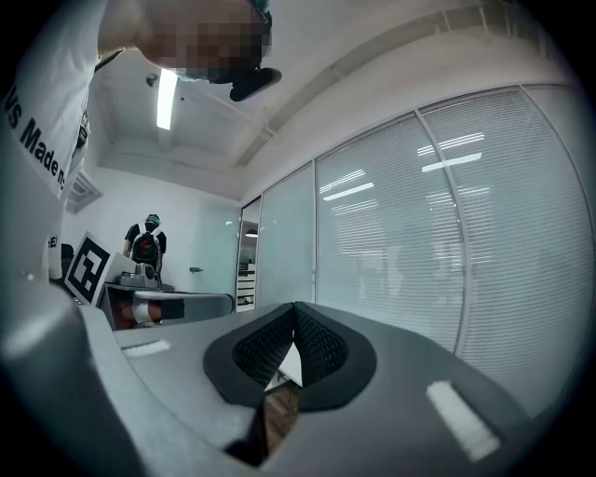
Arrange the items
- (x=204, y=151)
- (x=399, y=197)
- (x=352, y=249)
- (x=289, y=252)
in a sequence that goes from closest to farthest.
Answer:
1. (x=399, y=197)
2. (x=352, y=249)
3. (x=289, y=252)
4. (x=204, y=151)

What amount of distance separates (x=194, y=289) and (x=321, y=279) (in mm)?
2874

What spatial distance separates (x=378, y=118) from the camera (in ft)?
3.988

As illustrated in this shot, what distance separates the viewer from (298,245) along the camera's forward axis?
1.865 metres

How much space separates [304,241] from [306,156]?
133.0 cm

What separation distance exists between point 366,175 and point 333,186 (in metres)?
0.403

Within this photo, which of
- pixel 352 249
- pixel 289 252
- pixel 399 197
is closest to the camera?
pixel 399 197

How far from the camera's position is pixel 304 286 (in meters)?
1.689

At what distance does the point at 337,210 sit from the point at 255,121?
2.788 metres

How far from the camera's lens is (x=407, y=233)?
949mm

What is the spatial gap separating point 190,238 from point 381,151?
12.182 ft

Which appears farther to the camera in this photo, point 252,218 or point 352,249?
point 252,218

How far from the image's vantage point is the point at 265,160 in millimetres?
2940

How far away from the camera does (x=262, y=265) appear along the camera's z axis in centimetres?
242.4

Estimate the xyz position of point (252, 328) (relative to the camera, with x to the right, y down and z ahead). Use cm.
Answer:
(-2.4, 4.9, 6.6)

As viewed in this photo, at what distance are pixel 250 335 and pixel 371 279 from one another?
127.5 centimetres

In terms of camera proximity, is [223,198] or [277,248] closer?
[277,248]

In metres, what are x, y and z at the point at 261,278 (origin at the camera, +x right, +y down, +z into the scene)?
(-0.657, 0.745, 2.407)

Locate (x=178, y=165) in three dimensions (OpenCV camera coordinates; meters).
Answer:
(-2.946, -1.748, 2.621)

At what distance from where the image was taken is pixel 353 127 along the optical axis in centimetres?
145.9

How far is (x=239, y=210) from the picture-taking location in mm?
3580

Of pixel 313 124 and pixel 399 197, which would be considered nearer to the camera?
pixel 399 197

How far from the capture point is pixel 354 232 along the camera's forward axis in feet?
4.280
